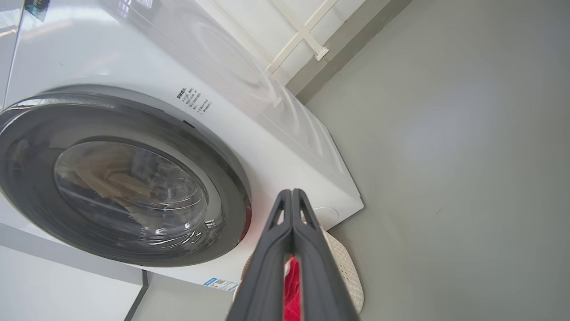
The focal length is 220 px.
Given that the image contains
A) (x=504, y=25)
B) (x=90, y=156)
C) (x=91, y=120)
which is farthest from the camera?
(x=504, y=25)

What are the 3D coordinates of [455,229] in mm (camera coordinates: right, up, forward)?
(333, -99, 417)

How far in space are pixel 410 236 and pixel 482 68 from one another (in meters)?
0.476

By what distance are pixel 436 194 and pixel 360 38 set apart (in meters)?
0.905

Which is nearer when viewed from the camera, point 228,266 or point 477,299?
point 477,299

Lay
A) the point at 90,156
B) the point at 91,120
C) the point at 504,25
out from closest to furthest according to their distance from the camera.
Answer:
1. the point at 91,120
2. the point at 90,156
3. the point at 504,25

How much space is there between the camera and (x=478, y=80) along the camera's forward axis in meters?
0.531

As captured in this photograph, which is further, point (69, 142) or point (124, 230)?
point (124, 230)

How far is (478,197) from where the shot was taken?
1.356 ft

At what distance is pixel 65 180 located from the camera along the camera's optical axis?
0.441 metres

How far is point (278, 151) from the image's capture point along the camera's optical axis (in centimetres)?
42.9

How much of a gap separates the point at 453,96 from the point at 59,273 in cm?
220.6

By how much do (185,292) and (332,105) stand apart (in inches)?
48.03

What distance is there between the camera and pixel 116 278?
1.532 meters

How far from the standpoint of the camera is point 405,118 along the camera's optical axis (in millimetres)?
654

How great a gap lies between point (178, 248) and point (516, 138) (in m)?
0.805

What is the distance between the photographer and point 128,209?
1.751ft

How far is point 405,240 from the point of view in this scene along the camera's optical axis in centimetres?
47.7

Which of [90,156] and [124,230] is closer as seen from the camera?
[90,156]

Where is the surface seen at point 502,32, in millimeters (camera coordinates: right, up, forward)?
(577, 386, 536)

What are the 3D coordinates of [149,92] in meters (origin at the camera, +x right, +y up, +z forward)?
(-0.212, 0.135, 0.337)

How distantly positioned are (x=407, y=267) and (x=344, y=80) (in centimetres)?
89.5

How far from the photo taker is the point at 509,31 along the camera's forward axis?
0.522 meters
